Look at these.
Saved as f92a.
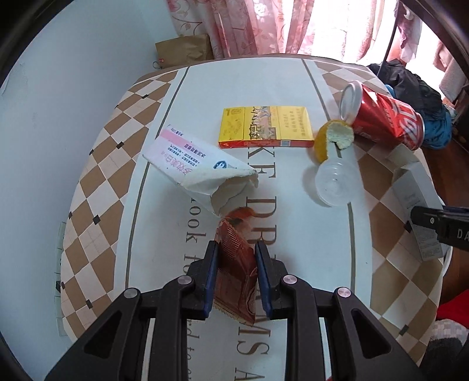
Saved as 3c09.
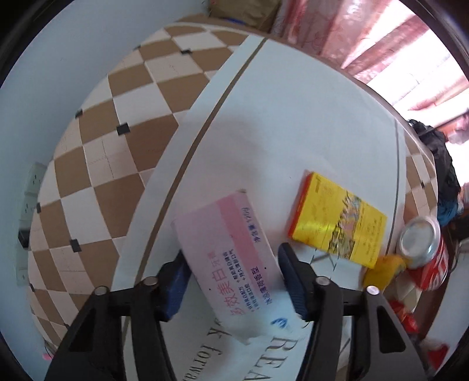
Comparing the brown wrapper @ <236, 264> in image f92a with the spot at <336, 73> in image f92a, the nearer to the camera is the brown wrapper @ <236, 264> in image f92a.
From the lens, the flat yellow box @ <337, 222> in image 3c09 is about one hundred forty-one millimetres away.
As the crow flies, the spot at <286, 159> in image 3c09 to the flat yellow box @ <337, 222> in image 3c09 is seventy-five millimetres.
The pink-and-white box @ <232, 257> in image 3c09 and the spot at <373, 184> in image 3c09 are one hundred eighty-seven millimetres apart.
